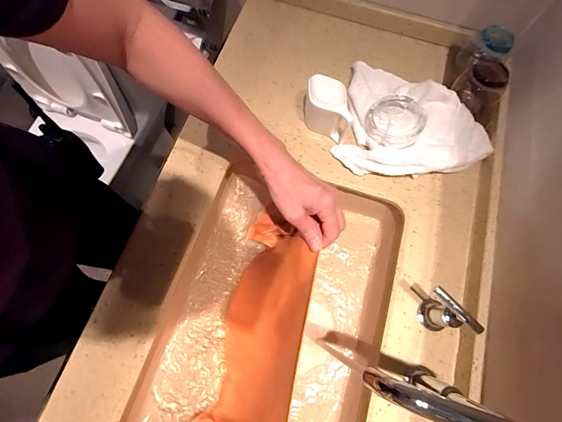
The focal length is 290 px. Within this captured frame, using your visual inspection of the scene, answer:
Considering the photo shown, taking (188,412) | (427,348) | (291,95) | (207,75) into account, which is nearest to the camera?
(207,75)

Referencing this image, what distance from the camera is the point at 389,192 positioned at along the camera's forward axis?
1.814ft

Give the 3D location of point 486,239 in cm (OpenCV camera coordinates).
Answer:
(34.2, 4.8, 48.7)

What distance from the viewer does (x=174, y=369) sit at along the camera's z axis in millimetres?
551

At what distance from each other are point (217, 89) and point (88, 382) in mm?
472

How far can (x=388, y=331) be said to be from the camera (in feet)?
1.564

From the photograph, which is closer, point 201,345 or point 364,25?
point 201,345

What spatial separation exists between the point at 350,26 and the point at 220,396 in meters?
0.831

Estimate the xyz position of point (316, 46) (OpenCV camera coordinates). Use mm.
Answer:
(79, -368, 657)

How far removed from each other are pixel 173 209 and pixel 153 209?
36 millimetres

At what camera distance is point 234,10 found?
748 millimetres

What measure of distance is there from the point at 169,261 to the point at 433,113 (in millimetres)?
554

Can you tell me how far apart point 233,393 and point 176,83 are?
0.508 meters

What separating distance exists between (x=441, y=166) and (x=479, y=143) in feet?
0.334

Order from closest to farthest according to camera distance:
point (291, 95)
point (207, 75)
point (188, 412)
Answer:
point (207, 75)
point (188, 412)
point (291, 95)

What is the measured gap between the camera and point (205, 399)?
537 mm

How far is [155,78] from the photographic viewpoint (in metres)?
0.344

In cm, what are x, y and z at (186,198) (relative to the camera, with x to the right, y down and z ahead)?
(-17.3, -2.2, 53.7)

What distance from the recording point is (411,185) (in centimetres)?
55.6

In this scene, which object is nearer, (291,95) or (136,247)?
(136,247)

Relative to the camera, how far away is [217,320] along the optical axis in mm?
582

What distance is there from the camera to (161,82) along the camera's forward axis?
34.7 cm

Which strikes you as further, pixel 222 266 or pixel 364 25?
pixel 364 25
